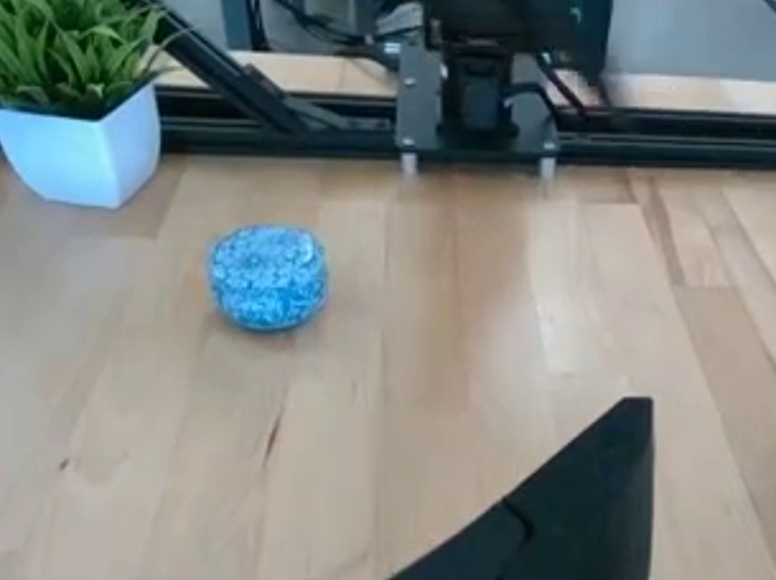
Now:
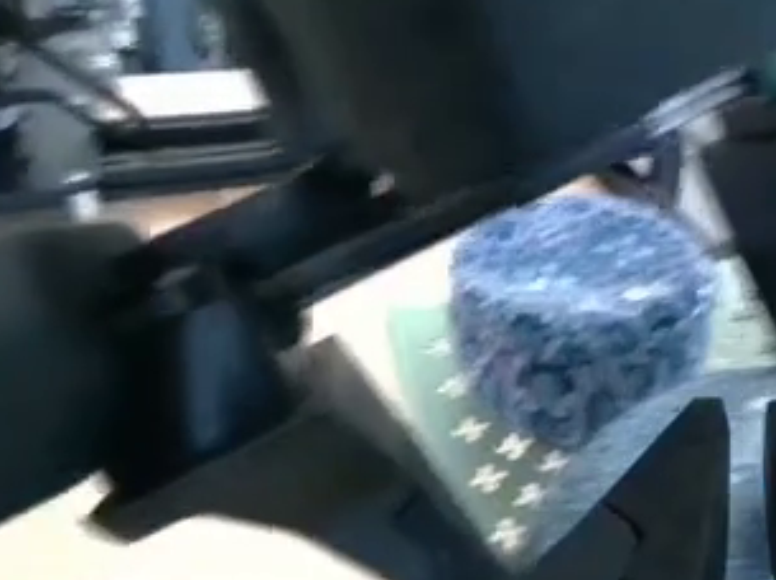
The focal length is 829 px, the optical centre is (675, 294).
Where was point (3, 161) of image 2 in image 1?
[502, 128]
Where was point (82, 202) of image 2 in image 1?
[548, 163]
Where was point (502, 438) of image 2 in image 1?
out of view
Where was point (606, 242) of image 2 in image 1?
out of view
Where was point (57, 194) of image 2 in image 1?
[534, 156]
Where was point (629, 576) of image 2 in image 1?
on the gripper
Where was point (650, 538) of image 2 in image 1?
on the gripper
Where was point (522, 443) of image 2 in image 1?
out of view
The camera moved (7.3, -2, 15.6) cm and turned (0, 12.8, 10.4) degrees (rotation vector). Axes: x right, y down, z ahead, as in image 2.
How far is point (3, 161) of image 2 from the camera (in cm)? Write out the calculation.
Match in image 1: (502, 128)
Lens distortion: too large to triangulate
Depth ~ 46.0 cm
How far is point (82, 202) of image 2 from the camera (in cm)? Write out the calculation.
Match in image 1: (548, 163)
Lens distortion: small
With the camera's turn undone = (548, 163) rotated by (0, -12.8, -10.4) degrees = (326, 199)
Shift in x = 326 - 82 = 244 px
Pixels from centre = 326 - 675 = -349 px
Depth = (focal length * move right - pixels from centre * move ahead) / shift = (829 * 7.3 - (-349) * 15.6) / 244 = (6051.7 - (-5444.4)) / 244 = 11496.1 / 244 = 47.1 cm
